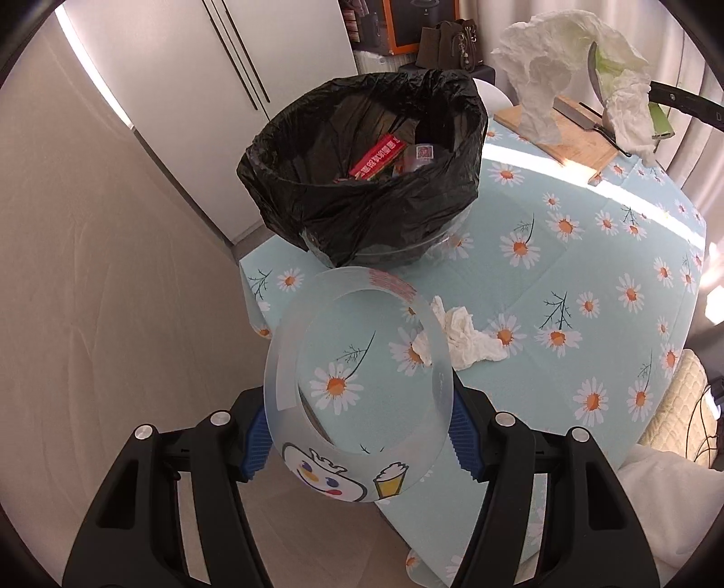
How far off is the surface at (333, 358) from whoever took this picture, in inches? 12.9 in
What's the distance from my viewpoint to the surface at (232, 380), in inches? 22.3 in
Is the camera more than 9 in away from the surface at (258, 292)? yes
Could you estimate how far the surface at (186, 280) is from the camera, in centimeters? 62.8 cm
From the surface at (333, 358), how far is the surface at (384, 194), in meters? 0.209 m
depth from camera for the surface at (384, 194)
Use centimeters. 18.8 cm
